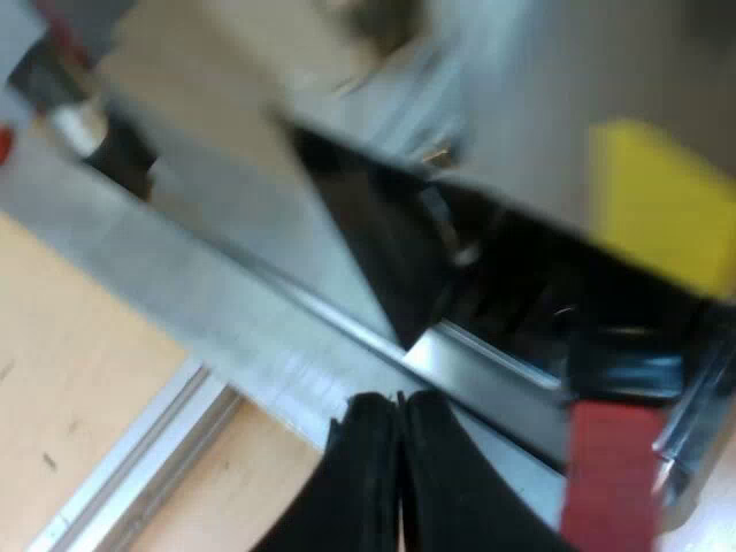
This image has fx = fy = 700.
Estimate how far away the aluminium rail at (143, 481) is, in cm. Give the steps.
Real size ≈ 3.6 cm
Opposite edges: (109, 452), (164, 499)
Size in the image = √((164 − 109)² + (499 − 452)²) = 72 px
Distance = focal length × real size / size in the image = 700 × 3.6 / 72 = 35.0 cm
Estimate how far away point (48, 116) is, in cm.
40.2
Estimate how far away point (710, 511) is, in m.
0.313
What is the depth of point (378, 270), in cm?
27.1
